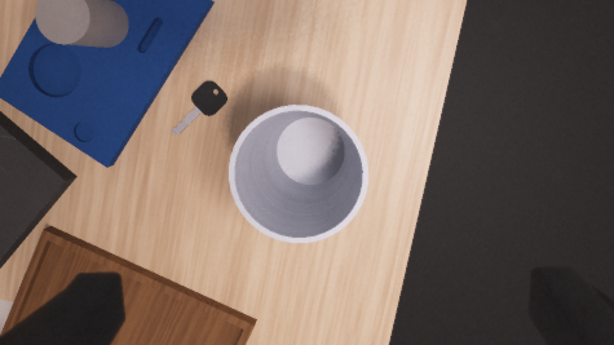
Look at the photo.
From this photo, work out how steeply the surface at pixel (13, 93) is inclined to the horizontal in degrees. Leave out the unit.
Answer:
0
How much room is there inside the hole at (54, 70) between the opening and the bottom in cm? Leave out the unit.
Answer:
0.7
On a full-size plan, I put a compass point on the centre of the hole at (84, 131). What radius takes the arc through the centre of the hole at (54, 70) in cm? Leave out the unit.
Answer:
4.4
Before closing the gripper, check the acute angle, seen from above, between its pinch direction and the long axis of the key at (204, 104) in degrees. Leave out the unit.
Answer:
43
